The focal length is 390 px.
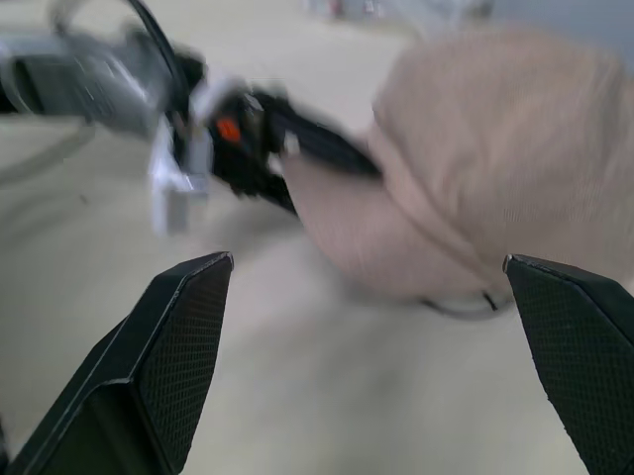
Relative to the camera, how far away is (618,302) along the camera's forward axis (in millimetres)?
68

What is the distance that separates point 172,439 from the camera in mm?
66

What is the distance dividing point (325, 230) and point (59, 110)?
200 millimetres

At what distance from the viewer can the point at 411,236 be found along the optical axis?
8.66 inches

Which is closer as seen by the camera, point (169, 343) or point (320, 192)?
point (169, 343)

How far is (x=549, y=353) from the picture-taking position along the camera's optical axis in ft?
0.276

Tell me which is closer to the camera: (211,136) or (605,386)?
(605,386)

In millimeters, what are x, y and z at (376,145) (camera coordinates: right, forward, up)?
(41, 244, 56)

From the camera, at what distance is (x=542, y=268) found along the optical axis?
0.087 metres

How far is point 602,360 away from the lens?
0.217 ft

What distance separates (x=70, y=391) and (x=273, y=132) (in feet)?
0.660

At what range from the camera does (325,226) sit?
23.3cm

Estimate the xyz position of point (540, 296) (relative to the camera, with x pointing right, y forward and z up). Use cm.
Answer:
(5.1, 8.7, -1.4)

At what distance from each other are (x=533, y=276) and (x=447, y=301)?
8.79 inches

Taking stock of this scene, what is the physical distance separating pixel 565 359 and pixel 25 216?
0.390m

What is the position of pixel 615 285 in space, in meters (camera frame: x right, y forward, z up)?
(0.056, 0.071, -0.009)

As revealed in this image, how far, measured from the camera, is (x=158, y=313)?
0.067m

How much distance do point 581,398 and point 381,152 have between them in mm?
185

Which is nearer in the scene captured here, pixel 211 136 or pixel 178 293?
pixel 178 293

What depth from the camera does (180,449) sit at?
6.9 centimetres

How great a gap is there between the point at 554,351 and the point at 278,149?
0.193 meters
